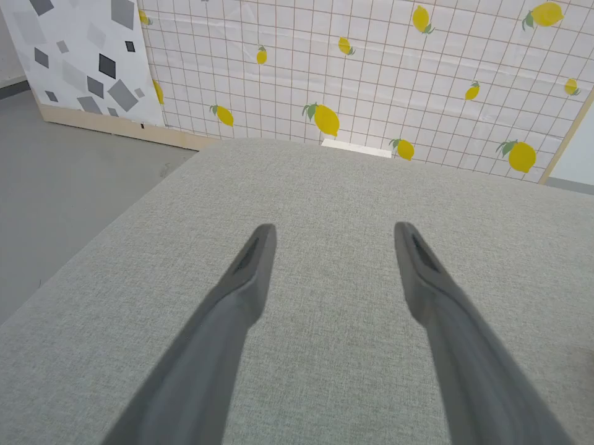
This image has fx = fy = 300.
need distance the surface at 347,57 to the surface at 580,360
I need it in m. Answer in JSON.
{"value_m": 0.821}
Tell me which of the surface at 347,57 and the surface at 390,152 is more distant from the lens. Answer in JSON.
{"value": "surface at 390,152"}
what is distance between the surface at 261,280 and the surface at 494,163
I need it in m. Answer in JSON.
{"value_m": 1.002}
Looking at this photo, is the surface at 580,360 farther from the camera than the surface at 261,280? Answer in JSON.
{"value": true}
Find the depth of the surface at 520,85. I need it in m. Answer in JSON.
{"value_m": 0.717}
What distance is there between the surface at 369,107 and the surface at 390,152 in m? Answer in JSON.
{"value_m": 0.156}
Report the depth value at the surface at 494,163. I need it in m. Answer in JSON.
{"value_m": 0.858}
